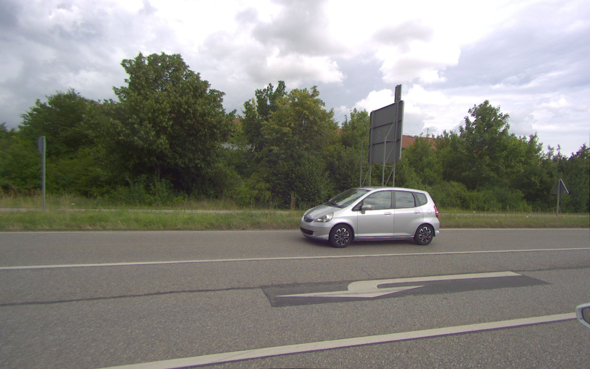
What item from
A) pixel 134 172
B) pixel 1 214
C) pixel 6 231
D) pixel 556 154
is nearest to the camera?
pixel 6 231

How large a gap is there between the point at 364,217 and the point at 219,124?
11963 mm

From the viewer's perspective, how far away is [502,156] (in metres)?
23.4

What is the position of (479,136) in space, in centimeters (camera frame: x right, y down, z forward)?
(1382, -366, 2294)

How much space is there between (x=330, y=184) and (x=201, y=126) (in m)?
8.29

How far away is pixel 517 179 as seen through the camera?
1015 inches

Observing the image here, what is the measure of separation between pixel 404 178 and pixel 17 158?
78.3 feet

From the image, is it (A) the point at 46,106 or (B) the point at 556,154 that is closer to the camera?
(A) the point at 46,106

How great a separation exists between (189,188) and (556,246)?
1812 centimetres

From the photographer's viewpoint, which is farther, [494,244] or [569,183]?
[569,183]

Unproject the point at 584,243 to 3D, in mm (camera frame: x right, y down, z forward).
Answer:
(8229, 1569, 8673)

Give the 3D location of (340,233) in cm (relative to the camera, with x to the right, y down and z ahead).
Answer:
(109, 115, 770)

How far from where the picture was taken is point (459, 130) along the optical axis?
83.1ft

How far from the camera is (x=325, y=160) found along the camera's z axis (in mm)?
19956

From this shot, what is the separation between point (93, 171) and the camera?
1715cm

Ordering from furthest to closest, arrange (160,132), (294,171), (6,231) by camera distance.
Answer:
(294,171) → (160,132) → (6,231)

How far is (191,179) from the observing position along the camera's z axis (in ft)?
72.4

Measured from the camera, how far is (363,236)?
24.9 ft

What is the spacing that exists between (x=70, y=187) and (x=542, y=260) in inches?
866

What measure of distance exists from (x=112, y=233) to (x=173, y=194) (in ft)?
29.6

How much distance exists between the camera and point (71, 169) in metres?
17.9

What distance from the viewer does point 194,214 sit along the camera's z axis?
9810mm

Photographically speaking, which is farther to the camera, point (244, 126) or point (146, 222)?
point (244, 126)
